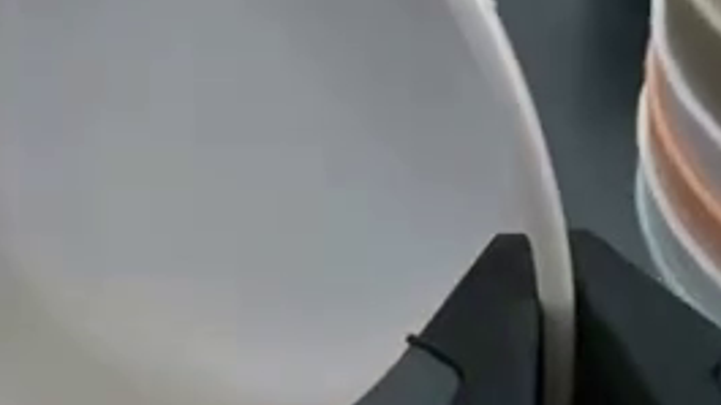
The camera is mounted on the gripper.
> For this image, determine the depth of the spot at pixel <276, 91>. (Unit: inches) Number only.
6
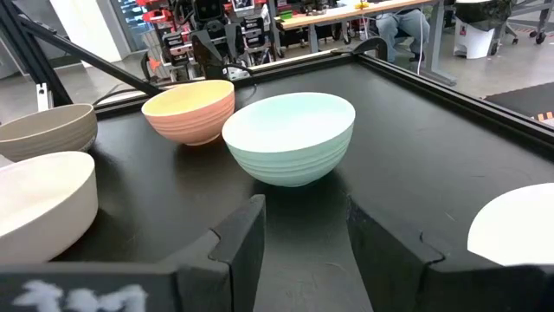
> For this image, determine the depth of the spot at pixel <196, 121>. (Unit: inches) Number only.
16
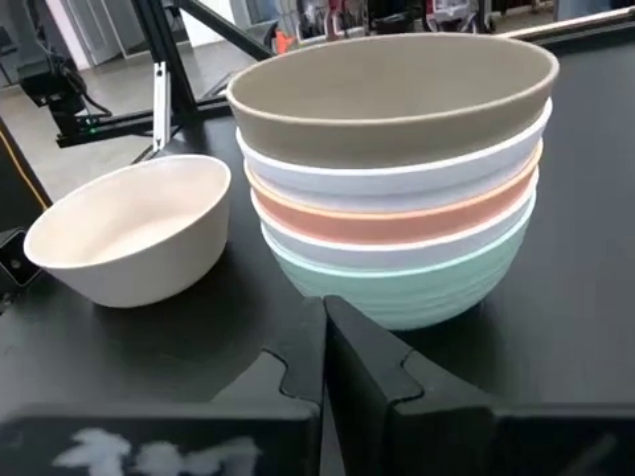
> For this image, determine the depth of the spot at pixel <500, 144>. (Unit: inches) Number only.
6
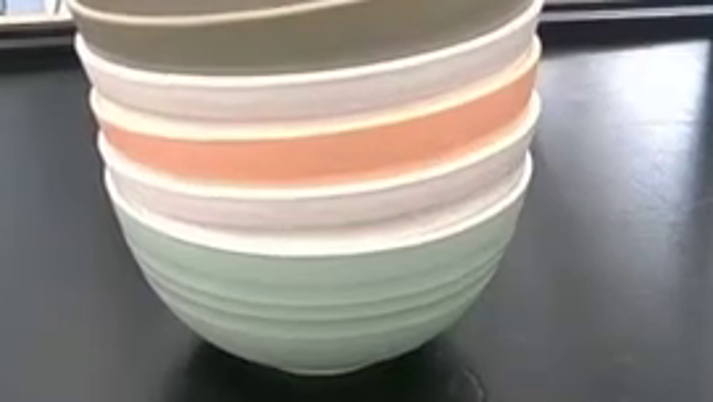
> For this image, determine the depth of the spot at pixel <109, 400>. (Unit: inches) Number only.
12
